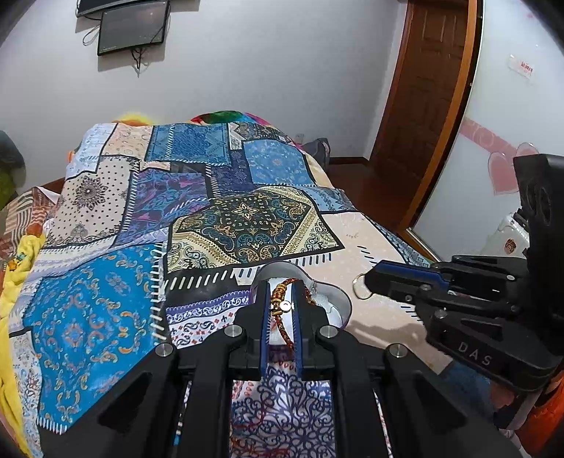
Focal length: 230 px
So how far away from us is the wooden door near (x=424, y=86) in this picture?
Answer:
Estimated at 130.9 centimeters.
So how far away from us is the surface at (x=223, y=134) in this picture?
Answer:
Estimated at 68.0 centimeters.
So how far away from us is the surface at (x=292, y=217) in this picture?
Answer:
Estimated at 34.3 centimeters.
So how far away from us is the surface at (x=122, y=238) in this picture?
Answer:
Estimated at 33.1 centimeters.
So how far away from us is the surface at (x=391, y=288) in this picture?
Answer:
Estimated at 13.2 centimeters.
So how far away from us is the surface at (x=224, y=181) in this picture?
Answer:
Estimated at 48.2 centimeters.
